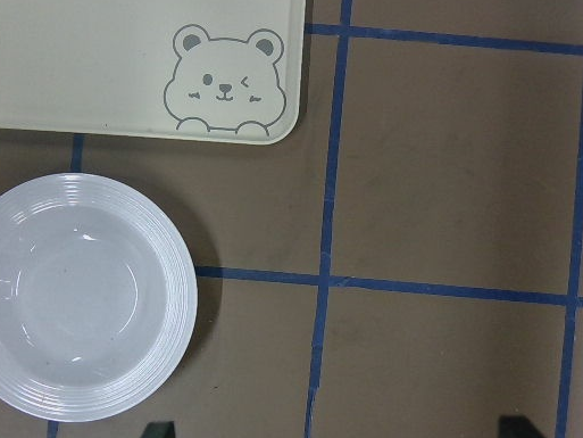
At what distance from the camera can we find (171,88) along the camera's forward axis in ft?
1.668

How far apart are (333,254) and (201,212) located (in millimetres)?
132

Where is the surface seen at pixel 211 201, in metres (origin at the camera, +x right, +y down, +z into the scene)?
(-0.076, -0.016, 0.506)

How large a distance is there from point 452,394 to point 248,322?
0.207m

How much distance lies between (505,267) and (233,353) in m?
0.271

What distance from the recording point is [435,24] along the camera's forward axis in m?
0.510

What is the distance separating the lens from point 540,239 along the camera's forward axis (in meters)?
0.502

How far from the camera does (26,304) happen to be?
1.620 feet

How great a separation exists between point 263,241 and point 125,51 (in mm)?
223

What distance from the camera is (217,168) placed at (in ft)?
1.663

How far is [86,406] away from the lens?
470 millimetres

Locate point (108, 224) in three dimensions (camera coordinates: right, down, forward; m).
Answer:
(-0.168, 0.005, 0.486)

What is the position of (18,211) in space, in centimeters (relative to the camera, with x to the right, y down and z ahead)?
(-24.5, -0.7, 47.7)

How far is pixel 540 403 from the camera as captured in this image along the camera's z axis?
0.496 metres

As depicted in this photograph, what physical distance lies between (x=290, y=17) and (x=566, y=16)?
26.3cm

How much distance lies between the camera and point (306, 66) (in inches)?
20.04

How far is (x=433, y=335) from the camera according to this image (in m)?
0.499

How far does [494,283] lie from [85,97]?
1.404 ft
